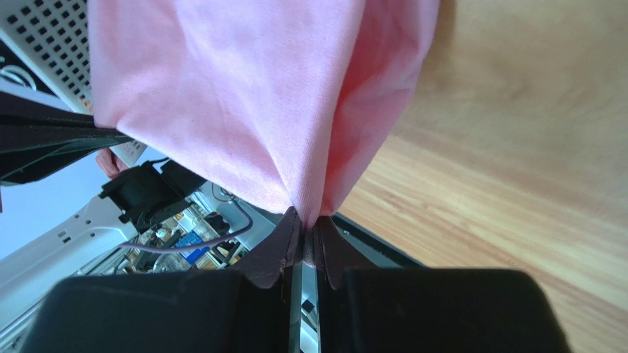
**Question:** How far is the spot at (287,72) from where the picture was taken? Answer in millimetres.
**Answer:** Approx. 136 mm.

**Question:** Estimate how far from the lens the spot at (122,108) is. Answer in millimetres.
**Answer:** Approx. 204 mm.

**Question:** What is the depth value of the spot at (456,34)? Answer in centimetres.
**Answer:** Approx. 10.9 cm.

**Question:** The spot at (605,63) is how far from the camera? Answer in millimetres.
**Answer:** Approx. 86 mm.

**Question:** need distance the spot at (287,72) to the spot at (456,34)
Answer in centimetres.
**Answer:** Approx. 6.7 cm.

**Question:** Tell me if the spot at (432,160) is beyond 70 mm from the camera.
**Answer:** Yes.

